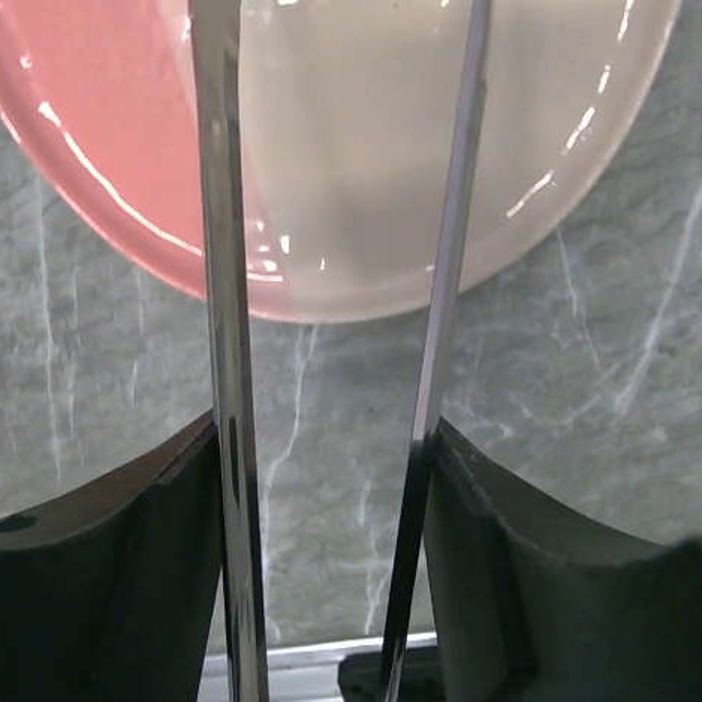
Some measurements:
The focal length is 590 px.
Along the gripper's pointing direction, would the pink plate @ 69,123 lie beyond a 200 mm advance? (Y/N)

N

How much lateral travel brings the tool tip in line with the pink plate @ 69,123?

86 mm to the left or so.

